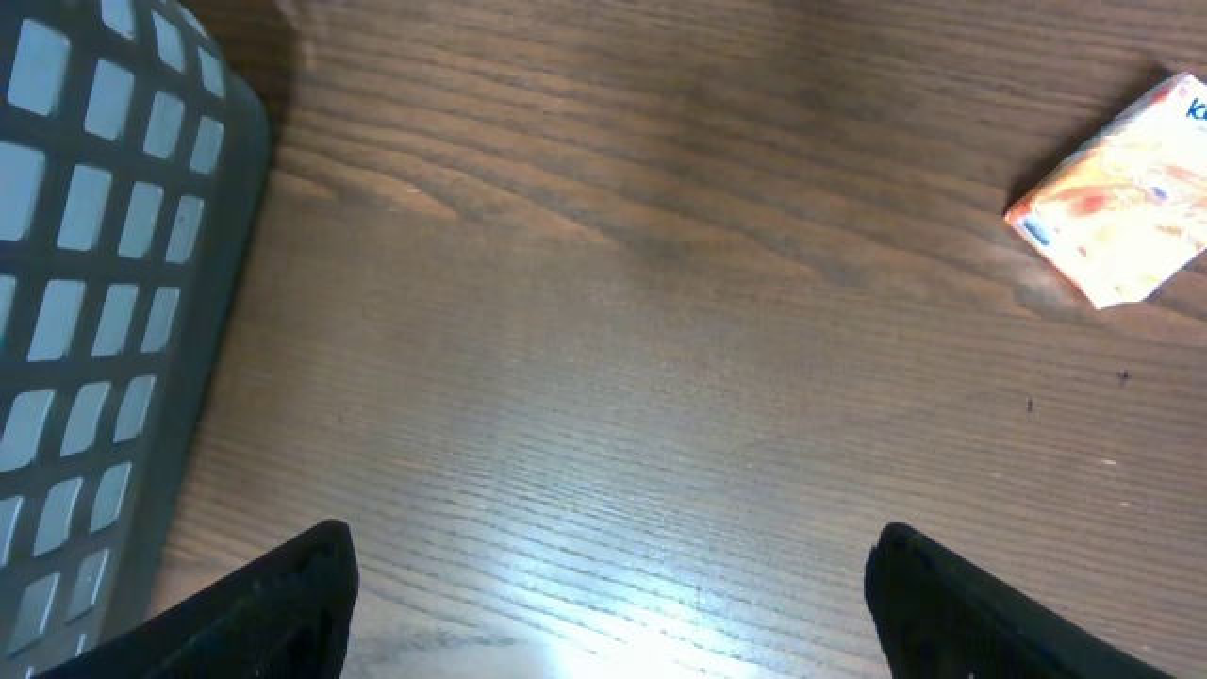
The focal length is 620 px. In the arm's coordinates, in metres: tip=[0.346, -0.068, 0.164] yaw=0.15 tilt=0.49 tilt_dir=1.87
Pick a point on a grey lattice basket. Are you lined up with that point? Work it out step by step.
Grey lattice basket: at (132, 119)
Spot straight below the gripper: (638, 429)
Error right in the picture ≈ -0.163 m
Error up in the picture ≈ 0.109 m
Picture right, in the arm's axes = (cos(yaw), sin(yaw)) = (cos(0.15), sin(0.15)) = (0.989, 0.149)
Picture up, in the arm's axes = (-sin(yaw), cos(yaw)) = (-0.149, 0.989)
Move = error right × picture right + error up × picture up = -0.163 × (0.989, 0.149) + 0.109 × (-0.149, 0.989) = (-0.177, 0.084) m
Goal = tip + move = (0.346, -0.068) + (-0.177, 0.084) = (0.169, 0.016) m
Length of the move = √((-0.177)² + 0.084²) = 0.196 m
Lined up (within 0.02 m)? 0.196 ≥ 0.02, so no
